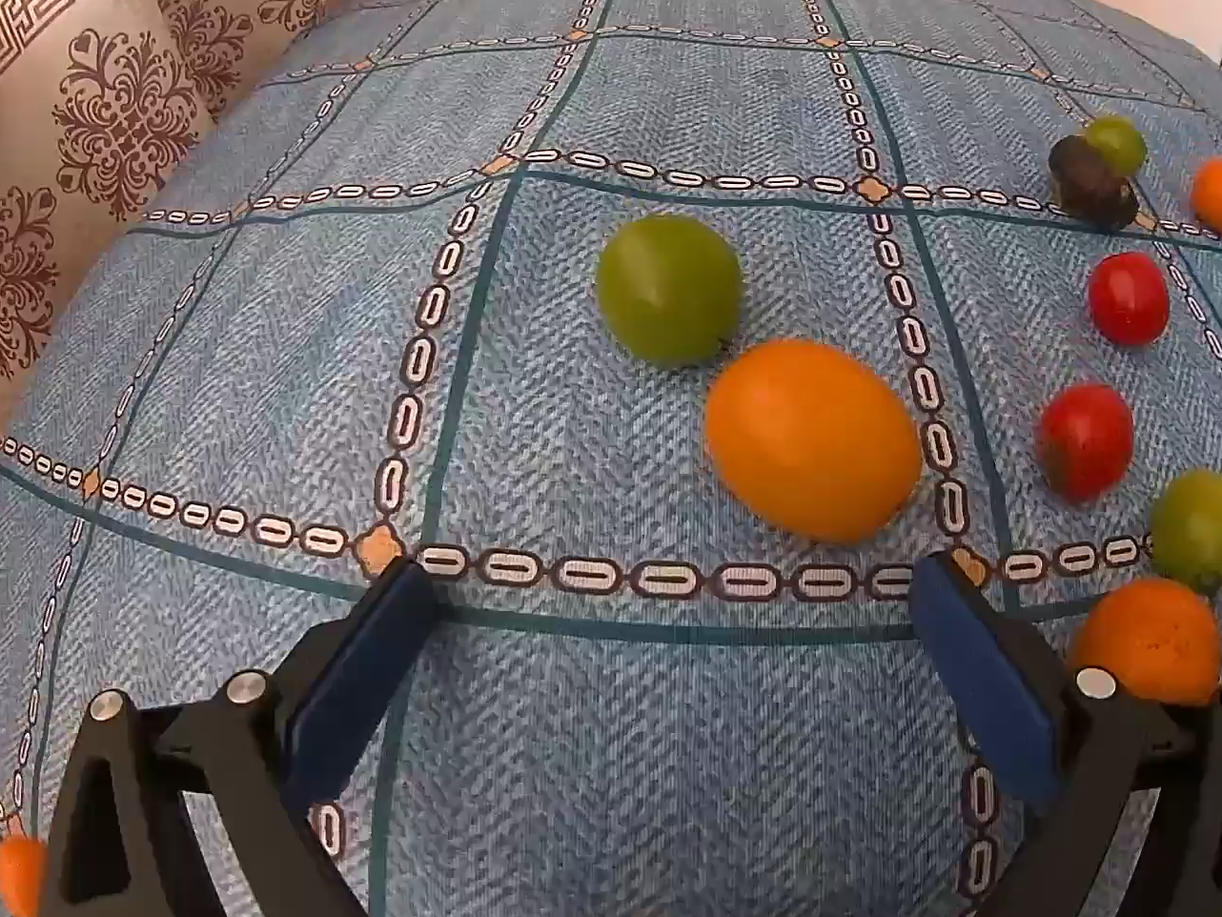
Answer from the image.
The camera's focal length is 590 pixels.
**Question:** Would turning the camera to the right make the large orange fruit at (806,433) drift toward the edge of the frame?
**Answer:** no

**Question:** Reading the picture as a north-up map, is the large orange fruit at (806,433) further north than the green tomato at (668,278)?
**Answer:** no

